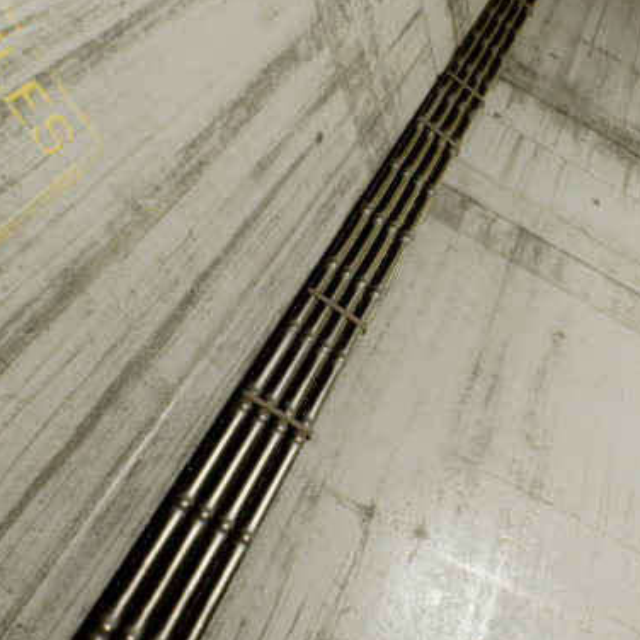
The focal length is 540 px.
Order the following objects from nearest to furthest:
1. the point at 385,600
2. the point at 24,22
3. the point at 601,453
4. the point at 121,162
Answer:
the point at 24,22
the point at 121,162
the point at 385,600
the point at 601,453

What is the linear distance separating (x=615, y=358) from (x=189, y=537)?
2.25 m

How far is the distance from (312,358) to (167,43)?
4.15 feet

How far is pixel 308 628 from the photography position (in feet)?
6.37

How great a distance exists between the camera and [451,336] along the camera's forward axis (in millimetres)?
2626

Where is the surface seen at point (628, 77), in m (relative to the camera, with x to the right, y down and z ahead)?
(2.57, -2.02, 4.18)

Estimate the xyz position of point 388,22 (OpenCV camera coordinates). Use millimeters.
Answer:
(384, -1618, 2899)

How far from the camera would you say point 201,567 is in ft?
6.25

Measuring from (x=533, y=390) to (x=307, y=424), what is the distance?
45.4 inches

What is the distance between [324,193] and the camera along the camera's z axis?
2.60 m

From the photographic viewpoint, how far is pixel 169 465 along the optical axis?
6.64 feet

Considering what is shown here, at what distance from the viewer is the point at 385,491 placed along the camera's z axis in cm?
221

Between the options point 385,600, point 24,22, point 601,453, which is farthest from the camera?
point 601,453

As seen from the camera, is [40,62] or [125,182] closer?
[40,62]

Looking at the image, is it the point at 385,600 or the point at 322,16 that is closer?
the point at 385,600

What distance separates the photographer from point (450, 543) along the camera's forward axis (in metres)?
2.16

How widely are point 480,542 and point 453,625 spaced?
12.8 inches

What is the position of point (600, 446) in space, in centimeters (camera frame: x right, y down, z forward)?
(136, 61, 250)

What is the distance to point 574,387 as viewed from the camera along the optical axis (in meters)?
2.63

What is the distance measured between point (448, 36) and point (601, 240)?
173 centimetres

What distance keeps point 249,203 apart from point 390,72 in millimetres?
1397

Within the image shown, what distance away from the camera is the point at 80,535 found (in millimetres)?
1767

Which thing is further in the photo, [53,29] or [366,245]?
[366,245]
